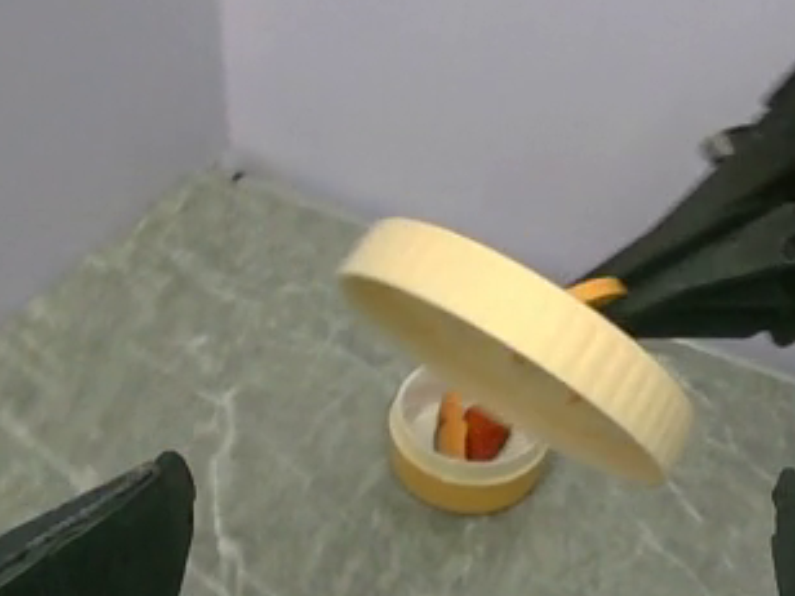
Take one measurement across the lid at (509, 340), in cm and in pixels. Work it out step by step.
Real span ≈ 10.3 cm
Edges: (353, 251), (685, 440)
Apparent span = √((685 - 353)² + (440 - 251)²) = 382 px
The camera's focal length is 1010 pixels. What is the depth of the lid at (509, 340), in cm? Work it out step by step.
Distance = focal length · real span / apparent span = 1010 · 10.3 / 382 = 27.2 cm
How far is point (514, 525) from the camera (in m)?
0.73
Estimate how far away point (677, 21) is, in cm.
78.2
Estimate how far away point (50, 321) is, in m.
0.81
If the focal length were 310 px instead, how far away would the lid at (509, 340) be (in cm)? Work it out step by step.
Distance = focal length · real span / apparent span = 310 · 10.3 / 382 = 8.4 cm
